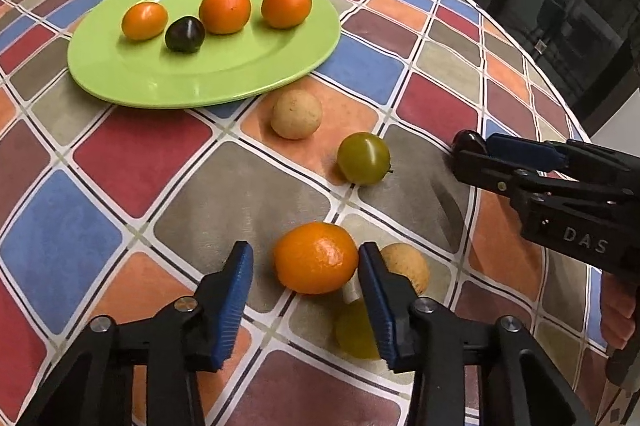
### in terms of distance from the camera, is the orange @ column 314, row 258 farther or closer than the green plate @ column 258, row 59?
Closer

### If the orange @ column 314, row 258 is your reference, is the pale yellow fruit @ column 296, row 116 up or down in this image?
Up

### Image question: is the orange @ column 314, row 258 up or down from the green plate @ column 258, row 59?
Down

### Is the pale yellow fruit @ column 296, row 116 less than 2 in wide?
Yes

